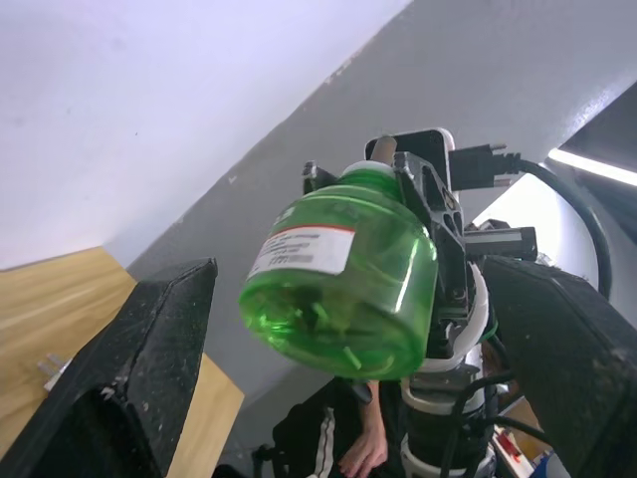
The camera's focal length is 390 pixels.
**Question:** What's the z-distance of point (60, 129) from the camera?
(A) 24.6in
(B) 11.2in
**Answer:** B

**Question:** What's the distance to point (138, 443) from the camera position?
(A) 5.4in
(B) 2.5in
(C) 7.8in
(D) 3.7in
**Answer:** B

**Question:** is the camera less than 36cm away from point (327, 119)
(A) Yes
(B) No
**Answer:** B

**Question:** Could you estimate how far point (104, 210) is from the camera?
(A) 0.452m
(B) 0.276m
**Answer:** A

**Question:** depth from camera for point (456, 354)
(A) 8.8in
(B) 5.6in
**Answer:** A

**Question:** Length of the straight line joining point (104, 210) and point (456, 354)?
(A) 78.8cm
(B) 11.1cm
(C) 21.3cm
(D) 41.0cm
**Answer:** D

